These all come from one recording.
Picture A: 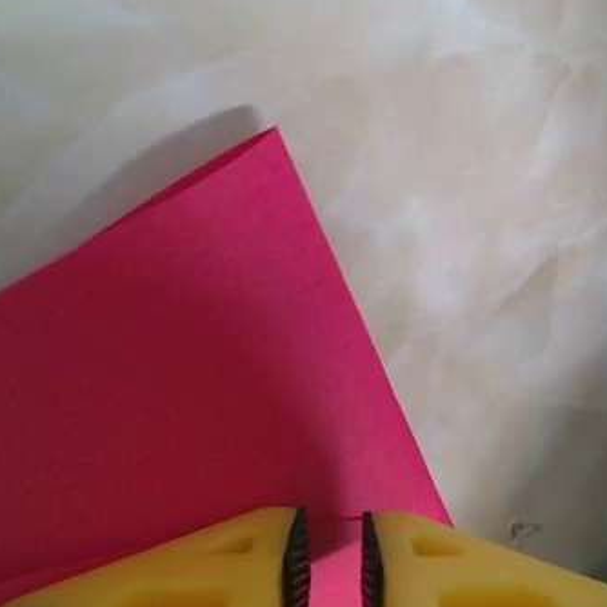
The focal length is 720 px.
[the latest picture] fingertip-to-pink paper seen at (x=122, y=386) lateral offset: 2.2 centimetres left.
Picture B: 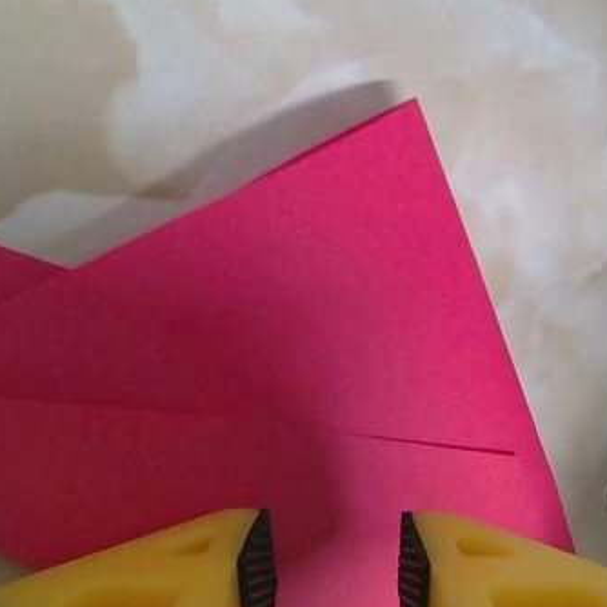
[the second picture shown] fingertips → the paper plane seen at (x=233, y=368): 2.7 centimetres.
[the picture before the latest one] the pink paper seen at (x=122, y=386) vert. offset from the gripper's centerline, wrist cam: 3.0 centimetres up.
